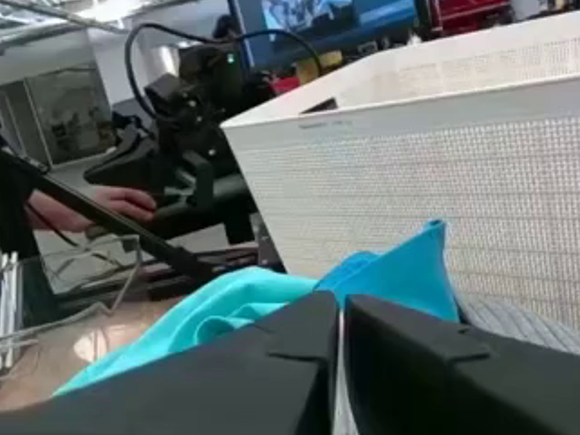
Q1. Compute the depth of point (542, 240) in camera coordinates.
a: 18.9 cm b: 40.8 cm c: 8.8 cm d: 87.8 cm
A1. b

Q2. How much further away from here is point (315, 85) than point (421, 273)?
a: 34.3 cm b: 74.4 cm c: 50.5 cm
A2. a

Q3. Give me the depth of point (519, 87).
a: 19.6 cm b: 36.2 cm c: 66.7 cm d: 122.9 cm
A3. b

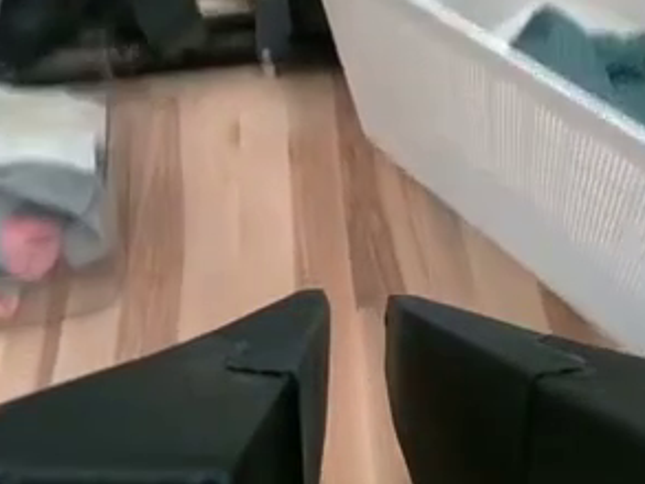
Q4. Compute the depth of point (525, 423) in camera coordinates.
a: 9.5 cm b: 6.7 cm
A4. b

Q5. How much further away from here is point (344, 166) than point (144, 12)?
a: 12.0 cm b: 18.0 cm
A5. b

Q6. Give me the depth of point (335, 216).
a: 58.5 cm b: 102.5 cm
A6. a

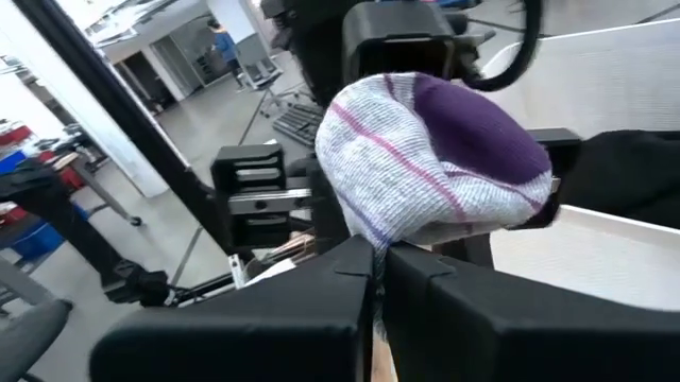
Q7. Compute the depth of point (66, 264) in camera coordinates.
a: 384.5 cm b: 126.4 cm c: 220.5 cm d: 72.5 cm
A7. a

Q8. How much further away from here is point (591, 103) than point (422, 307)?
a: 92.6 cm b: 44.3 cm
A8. b

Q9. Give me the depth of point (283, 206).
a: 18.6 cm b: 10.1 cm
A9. a

